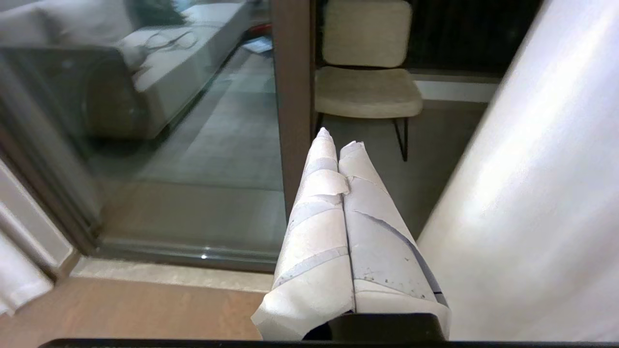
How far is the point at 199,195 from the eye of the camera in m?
1.095

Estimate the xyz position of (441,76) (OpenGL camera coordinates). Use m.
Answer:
(0.991, 0.779, -2.333)

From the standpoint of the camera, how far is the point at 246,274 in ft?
4.368

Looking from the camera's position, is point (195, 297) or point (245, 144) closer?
point (245, 144)

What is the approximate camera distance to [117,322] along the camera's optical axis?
1.205m

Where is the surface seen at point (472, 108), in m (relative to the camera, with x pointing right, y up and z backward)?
(1.204, 0.526, -2.287)

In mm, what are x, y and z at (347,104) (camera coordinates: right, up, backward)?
(216, 422, -1735)

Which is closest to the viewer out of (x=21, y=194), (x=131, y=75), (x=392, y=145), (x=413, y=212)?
(x=131, y=75)

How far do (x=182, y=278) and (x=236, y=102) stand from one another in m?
0.865

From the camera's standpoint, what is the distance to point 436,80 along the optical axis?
2.351 m

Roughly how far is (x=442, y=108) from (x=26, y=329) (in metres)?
2.576

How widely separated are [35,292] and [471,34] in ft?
9.244

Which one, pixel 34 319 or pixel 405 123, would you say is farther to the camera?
pixel 405 123

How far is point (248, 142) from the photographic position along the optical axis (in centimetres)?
90.6

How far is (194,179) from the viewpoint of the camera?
104.7cm

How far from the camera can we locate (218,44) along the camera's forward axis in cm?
71.6

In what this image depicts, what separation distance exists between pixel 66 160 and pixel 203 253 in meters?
0.598

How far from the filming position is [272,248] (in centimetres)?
127.6

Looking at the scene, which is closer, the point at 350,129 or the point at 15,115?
the point at 15,115

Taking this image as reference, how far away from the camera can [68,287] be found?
131.5 centimetres

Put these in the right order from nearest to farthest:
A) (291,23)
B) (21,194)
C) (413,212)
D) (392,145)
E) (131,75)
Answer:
(291,23)
(131,75)
(21,194)
(413,212)
(392,145)

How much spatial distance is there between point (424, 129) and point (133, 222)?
1.783 m

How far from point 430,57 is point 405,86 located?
688 mm
